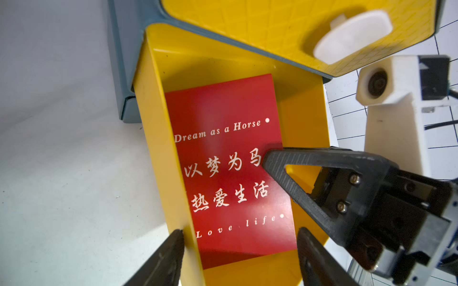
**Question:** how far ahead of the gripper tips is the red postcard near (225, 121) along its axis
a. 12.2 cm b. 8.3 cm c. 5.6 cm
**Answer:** c

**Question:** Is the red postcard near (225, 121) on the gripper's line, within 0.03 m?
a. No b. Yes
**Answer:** a

